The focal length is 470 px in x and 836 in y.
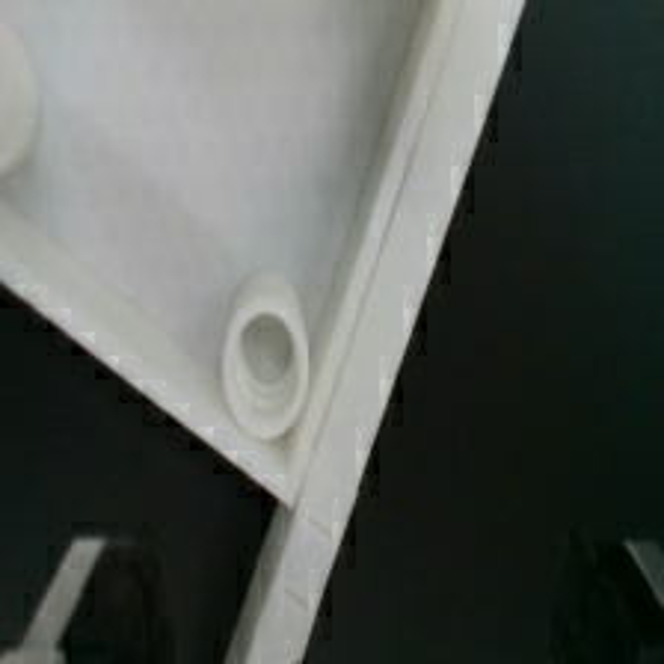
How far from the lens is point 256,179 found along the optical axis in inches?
7.56

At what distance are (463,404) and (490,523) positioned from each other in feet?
0.134

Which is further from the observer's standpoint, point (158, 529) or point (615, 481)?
point (615, 481)

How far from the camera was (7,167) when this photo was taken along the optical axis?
0.168 metres

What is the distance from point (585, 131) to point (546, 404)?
0.243 feet

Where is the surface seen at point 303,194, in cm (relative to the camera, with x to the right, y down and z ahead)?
(-1.4, -3.1, 19.6)

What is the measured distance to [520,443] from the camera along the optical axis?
23.2 centimetres

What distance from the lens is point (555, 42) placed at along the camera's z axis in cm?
20.2

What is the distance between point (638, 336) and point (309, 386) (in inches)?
6.53

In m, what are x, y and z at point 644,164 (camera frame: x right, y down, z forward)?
(0.143, -0.042, 0.217)

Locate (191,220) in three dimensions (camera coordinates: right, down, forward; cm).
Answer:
(-5.9, -2.4, 19.1)

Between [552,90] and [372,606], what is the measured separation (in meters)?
0.160

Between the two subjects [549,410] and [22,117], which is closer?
[22,117]

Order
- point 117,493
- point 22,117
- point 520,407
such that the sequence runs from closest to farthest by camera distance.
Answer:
point 22,117
point 117,493
point 520,407

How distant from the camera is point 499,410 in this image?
0.228 metres

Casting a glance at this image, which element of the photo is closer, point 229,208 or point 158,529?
point 229,208

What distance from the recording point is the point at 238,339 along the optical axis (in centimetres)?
17.8

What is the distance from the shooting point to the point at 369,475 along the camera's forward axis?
22.4 centimetres

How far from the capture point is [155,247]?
19.1 centimetres

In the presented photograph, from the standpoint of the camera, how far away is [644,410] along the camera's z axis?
0.785 feet

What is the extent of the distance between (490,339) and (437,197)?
0.064 m

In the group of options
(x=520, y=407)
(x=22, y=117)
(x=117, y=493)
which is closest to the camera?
(x=22, y=117)

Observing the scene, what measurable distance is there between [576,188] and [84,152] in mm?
210
